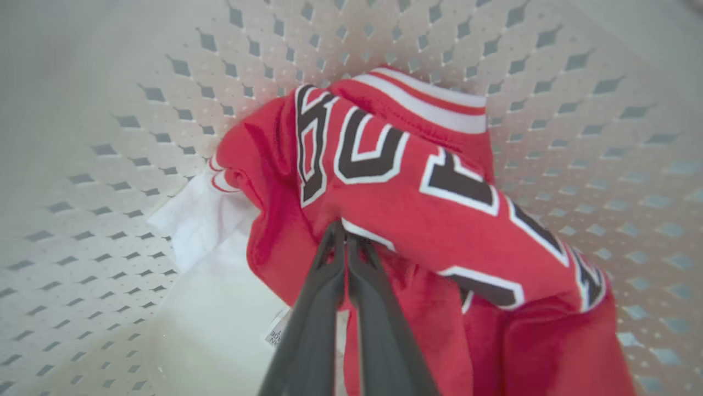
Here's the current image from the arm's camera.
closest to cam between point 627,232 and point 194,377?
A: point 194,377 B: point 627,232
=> B
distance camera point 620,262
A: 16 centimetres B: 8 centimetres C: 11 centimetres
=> C
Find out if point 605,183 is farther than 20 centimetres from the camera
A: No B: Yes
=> A
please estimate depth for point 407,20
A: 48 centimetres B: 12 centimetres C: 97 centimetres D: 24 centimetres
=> B
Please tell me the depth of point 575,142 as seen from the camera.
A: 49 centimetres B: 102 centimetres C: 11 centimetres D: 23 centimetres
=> C
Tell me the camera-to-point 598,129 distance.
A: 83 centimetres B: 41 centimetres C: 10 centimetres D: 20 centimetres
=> C
